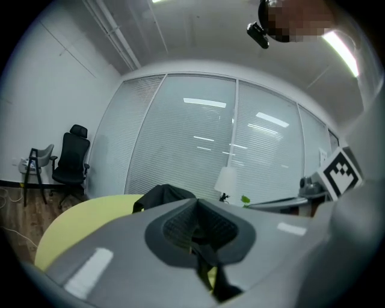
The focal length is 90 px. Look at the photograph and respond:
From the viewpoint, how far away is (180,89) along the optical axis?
1.143 m

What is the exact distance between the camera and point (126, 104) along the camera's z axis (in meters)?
1.225

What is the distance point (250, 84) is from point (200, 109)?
96.2 cm

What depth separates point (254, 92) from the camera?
40.74 inches

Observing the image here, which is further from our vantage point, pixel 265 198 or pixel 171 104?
pixel 171 104

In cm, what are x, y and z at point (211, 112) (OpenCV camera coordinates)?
(21.6, -49.3, 102.3)

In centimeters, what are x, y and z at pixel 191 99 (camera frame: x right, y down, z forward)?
(-2.3, -70.4, 108.6)

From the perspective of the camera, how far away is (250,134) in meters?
0.927

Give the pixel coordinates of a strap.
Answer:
(204, 259)

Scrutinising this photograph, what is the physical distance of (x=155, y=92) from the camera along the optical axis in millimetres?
1176

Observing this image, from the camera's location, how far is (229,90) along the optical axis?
3.504 ft

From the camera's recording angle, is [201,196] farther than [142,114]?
No

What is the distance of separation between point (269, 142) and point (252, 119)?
1.103 feet

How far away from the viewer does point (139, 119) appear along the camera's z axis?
1.120 metres

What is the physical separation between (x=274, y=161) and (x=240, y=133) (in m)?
0.517

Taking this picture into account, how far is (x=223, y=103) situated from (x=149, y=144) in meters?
1.044

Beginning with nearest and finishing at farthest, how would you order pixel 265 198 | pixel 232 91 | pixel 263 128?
pixel 265 198 < pixel 263 128 < pixel 232 91

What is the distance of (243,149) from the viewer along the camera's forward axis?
90.7 cm
